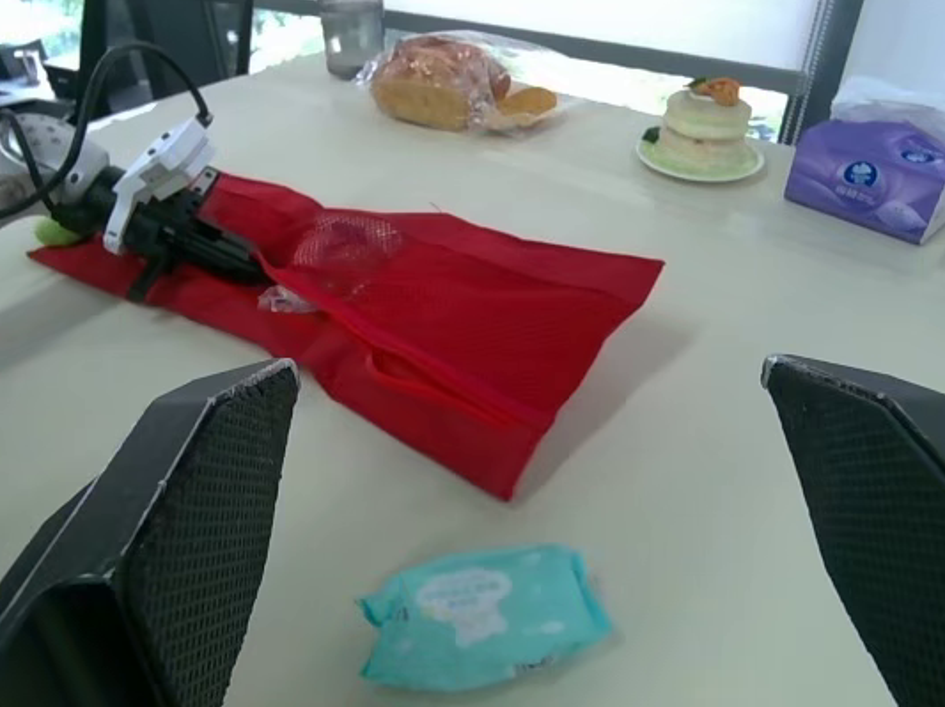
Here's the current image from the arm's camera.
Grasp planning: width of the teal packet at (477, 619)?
5 cm
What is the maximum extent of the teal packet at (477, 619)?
9 cm
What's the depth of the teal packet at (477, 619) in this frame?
28 cm
